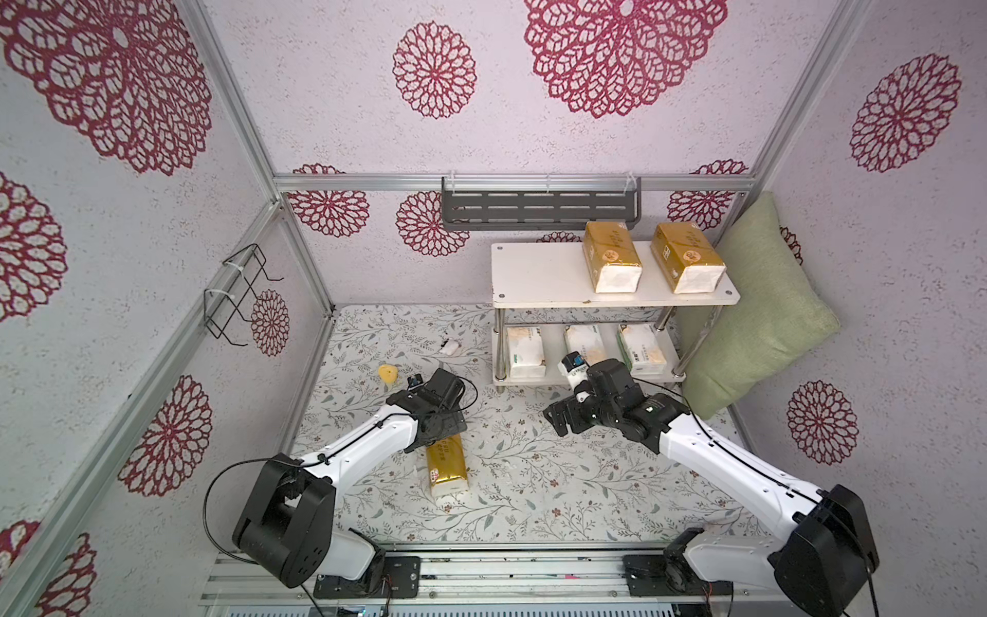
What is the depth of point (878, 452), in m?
0.678
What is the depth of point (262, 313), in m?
0.942
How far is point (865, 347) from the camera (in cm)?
70.0
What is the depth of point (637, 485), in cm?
87.7
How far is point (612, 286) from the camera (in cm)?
75.9
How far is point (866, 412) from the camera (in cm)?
70.0
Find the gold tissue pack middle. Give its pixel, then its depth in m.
(613, 258), 0.727 m
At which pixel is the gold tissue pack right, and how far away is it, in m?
(690, 263), 0.721 m
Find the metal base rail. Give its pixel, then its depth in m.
(568, 580), 0.765 m
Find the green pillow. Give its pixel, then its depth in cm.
(781, 312), 74.1 cm
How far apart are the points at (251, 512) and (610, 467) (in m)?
0.731
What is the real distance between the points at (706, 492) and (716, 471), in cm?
44.9
